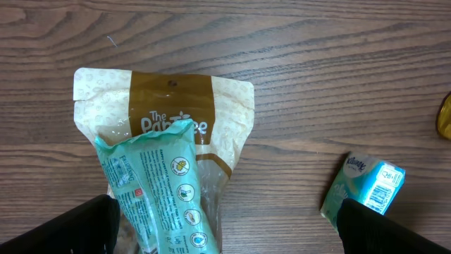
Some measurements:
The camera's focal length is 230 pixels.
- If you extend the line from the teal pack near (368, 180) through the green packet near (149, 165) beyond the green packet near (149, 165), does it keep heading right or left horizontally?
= left
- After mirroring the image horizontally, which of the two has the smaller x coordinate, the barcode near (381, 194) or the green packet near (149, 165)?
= the barcode
